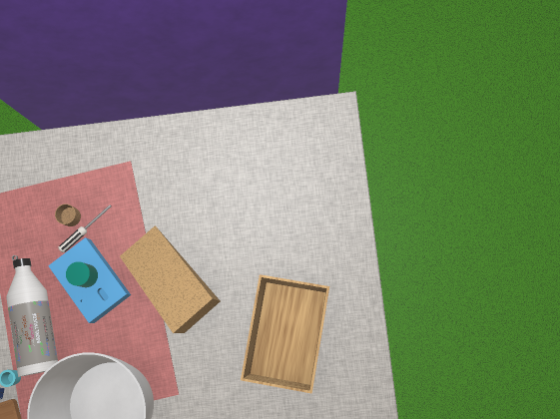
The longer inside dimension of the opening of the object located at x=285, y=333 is 166 millimetres.
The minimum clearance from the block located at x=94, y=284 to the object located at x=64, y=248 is 8 millimetres.
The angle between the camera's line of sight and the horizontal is 78 degrees.
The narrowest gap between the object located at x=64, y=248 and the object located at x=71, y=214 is 11 millimetres.
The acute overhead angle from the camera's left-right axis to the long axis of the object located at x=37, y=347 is 78 degrees.
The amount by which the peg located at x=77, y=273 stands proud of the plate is 41 millimetres.
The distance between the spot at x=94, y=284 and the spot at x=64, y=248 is 94 millimetres.
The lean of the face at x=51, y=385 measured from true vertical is 9 degrees.
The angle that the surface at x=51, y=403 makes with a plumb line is 10 degrees.
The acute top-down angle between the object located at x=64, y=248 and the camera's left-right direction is 43 degrees.
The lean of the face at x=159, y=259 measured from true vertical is 64 degrees.
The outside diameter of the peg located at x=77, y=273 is 42 millimetres.
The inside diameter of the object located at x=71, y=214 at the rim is 36 millimetres.
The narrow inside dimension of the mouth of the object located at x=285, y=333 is 109 millimetres.
